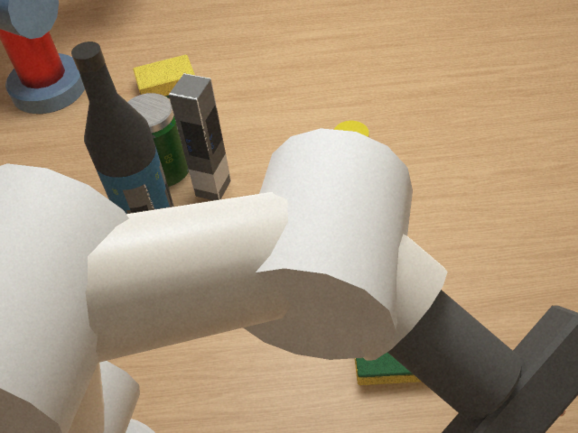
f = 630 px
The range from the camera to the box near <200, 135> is 32in.
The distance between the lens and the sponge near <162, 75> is 41in.
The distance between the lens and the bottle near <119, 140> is 28in.
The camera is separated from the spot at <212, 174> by 34in.
